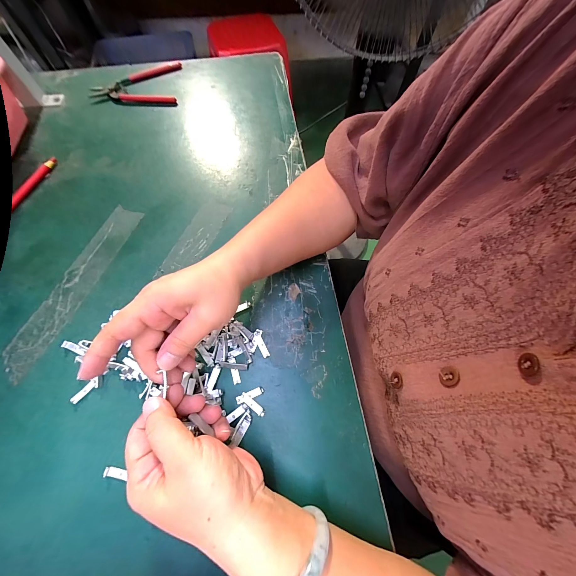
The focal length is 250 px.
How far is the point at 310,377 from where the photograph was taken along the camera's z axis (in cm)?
26.2

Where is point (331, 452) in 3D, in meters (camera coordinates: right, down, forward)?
(0.041, 0.155, 0.236)

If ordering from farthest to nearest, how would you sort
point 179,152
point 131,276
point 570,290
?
point 179,152
point 131,276
point 570,290

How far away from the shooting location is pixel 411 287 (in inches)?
7.92

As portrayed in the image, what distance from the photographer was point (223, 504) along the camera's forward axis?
150 mm

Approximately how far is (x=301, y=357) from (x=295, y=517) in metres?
0.128

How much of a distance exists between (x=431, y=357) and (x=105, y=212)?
423 millimetres

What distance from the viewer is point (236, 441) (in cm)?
23.8

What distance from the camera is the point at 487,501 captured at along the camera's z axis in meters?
0.137

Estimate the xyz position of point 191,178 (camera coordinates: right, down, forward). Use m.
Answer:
(-0.142, -0.161, 0.368)

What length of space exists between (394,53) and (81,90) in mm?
579

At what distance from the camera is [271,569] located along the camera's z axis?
14.5 centimetres

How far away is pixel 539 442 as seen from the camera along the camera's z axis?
12.0cm

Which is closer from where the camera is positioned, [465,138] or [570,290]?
[570,290]

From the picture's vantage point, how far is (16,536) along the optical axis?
216 mm

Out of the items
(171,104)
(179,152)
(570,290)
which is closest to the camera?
(570,290)

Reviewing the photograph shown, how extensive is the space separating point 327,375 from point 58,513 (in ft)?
0.887

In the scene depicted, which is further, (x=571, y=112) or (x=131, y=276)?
(x=131, y=276)

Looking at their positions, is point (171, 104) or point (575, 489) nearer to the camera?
point (575, 489)

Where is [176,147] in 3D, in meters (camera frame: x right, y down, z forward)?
(-0.174, -0.220, 0.393)

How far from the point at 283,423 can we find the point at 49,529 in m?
0.219

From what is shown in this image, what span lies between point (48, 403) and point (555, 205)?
17.13 inches

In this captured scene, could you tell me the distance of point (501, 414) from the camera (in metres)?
0.137
